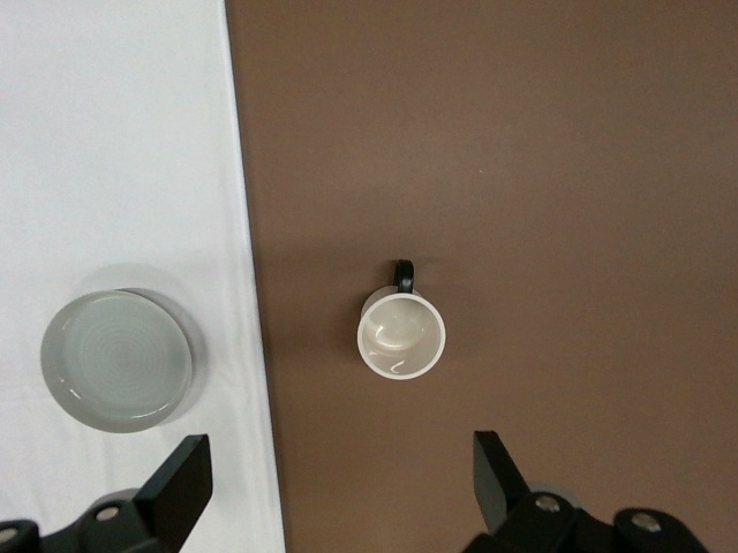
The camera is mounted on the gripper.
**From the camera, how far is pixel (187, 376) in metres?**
0.566

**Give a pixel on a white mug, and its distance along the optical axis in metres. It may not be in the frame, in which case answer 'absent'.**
(401, 336), 0.566 meters

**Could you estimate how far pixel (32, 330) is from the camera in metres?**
0.561

